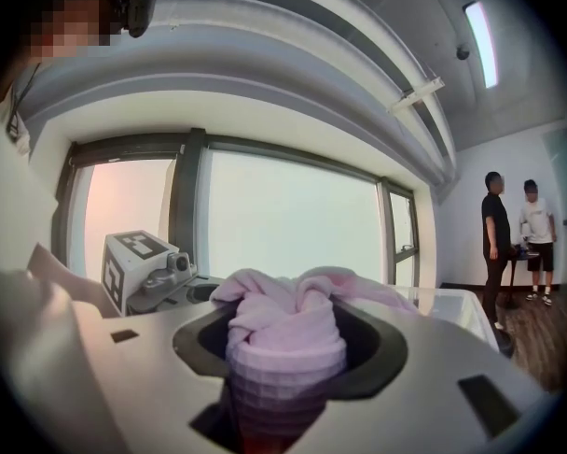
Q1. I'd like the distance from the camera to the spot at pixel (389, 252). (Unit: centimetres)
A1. 123.3cm

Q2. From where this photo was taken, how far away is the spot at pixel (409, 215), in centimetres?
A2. 162.5cm

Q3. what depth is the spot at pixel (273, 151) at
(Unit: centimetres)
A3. 81.0cm

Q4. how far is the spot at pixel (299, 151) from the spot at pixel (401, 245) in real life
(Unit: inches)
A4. 63.9in

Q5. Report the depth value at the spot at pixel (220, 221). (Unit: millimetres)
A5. 691mm

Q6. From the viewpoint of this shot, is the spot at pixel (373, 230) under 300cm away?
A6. yes

